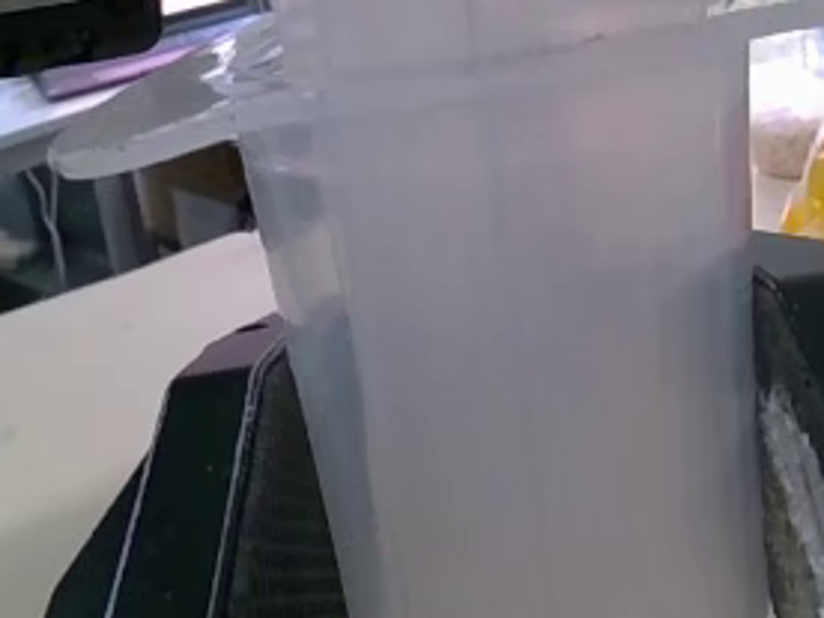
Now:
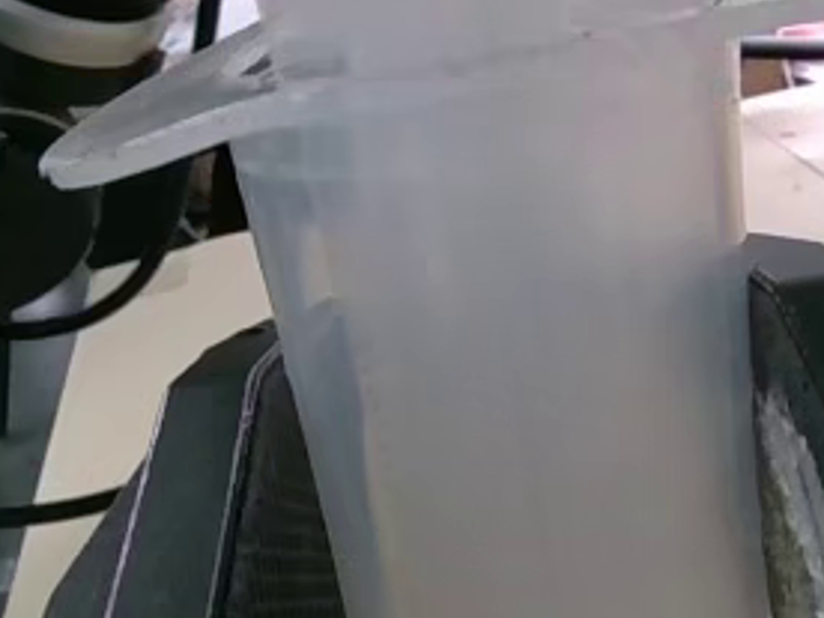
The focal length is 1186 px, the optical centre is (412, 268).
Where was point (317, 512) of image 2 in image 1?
on the gripper
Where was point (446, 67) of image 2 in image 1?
moved
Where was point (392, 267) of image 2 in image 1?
moved
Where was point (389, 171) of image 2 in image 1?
moved
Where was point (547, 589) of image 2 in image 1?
moved
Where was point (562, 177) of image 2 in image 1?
moved
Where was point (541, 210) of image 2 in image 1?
moved
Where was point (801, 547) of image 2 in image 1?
on the gripper
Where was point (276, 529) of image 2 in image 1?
on the gripper
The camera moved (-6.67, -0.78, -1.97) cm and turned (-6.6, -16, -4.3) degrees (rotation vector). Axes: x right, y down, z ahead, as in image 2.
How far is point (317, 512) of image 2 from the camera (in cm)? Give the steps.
Same point in image 1: it moves with the camera, so can't triangulate
Depth: about 8.3 cm
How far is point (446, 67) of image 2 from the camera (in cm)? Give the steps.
Same point in image 1: it moved, so can't triangulate
Depth: about 7.1 cm
